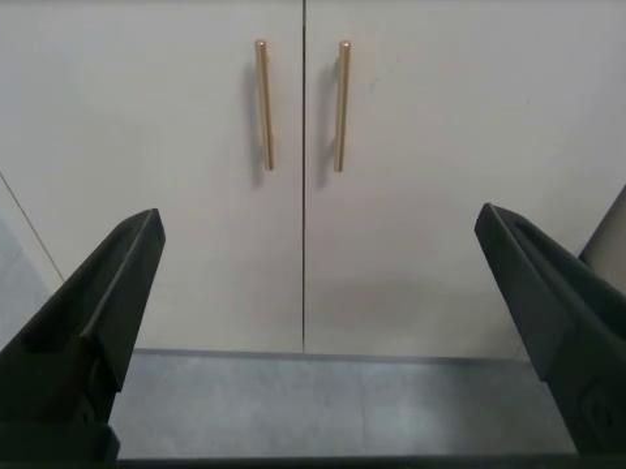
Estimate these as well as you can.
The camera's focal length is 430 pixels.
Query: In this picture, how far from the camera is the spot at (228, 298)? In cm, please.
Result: 66.2 cm from the camera.
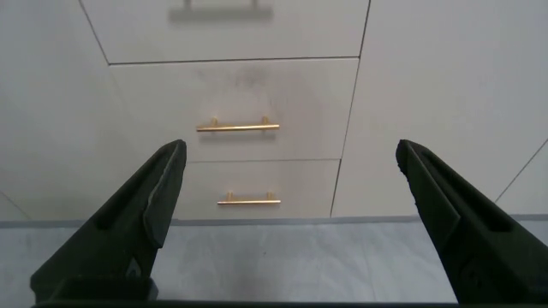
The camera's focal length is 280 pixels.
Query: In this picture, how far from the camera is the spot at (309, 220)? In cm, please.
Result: 75.8 cm from the camera.
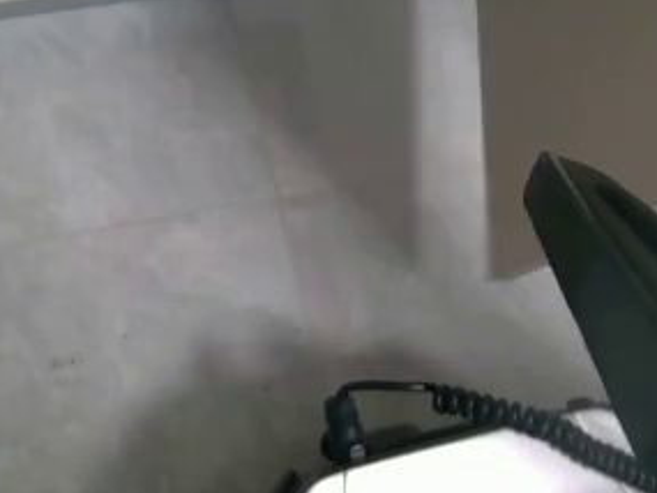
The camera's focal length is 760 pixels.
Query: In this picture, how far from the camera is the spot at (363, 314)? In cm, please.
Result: 79.3 cm from the camera.
